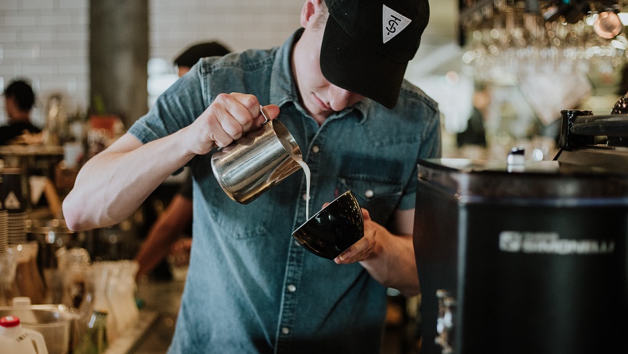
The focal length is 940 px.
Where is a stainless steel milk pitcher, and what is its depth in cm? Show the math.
Position in the image: (256, 161)
Endpoints: (220, 186), (292, 136)
Size in pixels = sqrt((292 - 220)**2 + (186 - 136)**2) = 88 px
Real size ~ 11.3 cm
Distance = focal length * real size / size in pixels = 940 * 11.3 / 88 = 120.7 cm
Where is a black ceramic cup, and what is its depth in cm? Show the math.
Position in the image: (333, 228)
Endpoints: (305, 248), (359, 206)
Size in pixels = sqrt((359 - 305)**2 + (248 - 206)**2) = 68 px
Real size ~ 8.4 cm
Distance = focal length * real size / size in pixels = 940 * 8.4 / 68 = 116.1 cm
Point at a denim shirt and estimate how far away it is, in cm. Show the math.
Position in the image: (260, 231)
Endpoints: (260, 351), (300, 31)
Size in pixels = sqrt((300 - 260)**2 + (351 - 31)**2) = 322 px
Real size ~ 48.1 cm
Distance = focal length * real size / size in pixels = 940 * 48.1 / 322 = 140.4 cm
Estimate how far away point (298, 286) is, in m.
1.381
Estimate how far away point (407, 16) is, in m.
1.188
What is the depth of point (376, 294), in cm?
145.6
